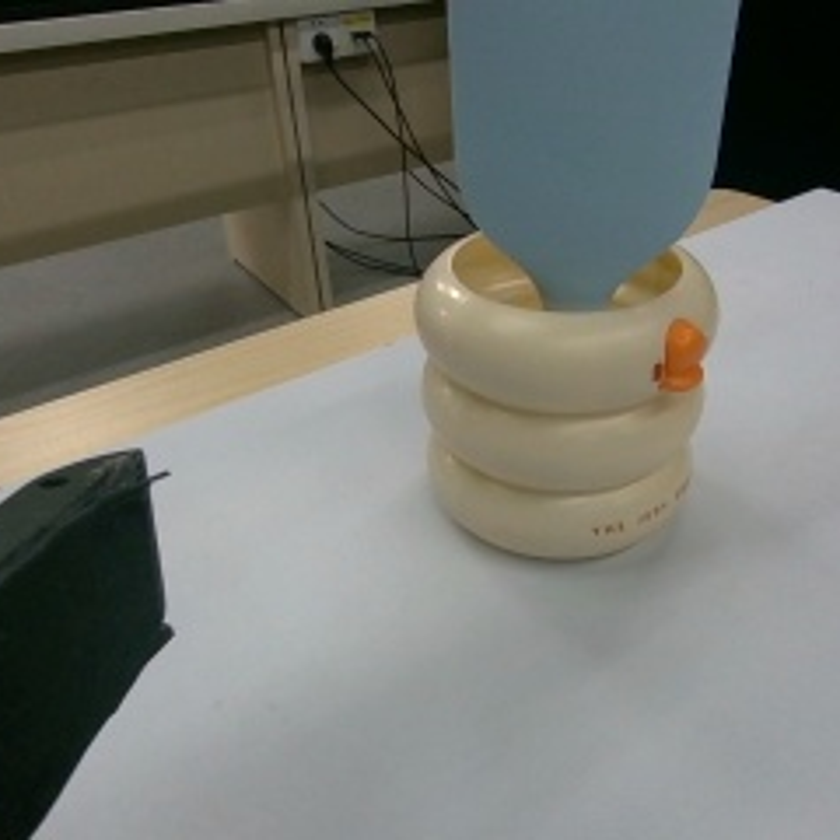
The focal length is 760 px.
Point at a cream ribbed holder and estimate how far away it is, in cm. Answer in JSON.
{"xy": [561, 390], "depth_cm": 23.0}
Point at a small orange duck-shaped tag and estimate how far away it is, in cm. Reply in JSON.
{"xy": [680, 369], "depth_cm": 23.0}
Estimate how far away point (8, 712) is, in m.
0.064
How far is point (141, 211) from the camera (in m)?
1.586
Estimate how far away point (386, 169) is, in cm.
184.1
